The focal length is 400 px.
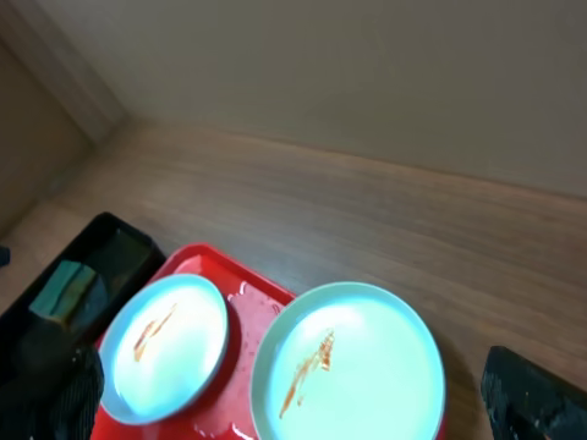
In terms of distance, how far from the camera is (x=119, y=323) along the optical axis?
1.707 ft

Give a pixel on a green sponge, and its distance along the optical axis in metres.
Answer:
(70, 293), 0.600 metres

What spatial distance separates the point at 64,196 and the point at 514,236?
0.843m

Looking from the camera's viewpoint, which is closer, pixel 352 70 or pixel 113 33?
pixel 352 70

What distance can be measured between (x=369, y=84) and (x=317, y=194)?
16.7 centimetres

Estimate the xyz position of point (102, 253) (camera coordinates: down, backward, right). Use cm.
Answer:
(5.6, -66.1, -32.1)

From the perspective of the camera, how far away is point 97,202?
0.774m

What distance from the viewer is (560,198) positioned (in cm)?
41.1

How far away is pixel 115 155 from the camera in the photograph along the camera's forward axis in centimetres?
86.3

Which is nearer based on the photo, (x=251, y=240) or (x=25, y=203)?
(x=251, y=240)

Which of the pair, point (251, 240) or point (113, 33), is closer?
point (251, 240)

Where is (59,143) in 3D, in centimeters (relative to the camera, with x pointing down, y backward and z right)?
(-17.5, -90.0, -53.6)

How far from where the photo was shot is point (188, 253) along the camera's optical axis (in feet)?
1.854

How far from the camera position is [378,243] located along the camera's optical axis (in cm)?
46.5

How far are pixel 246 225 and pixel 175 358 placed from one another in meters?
0.200

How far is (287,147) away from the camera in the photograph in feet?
2.113

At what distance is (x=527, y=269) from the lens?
0.381 metres

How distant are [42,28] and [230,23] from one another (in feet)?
1.812
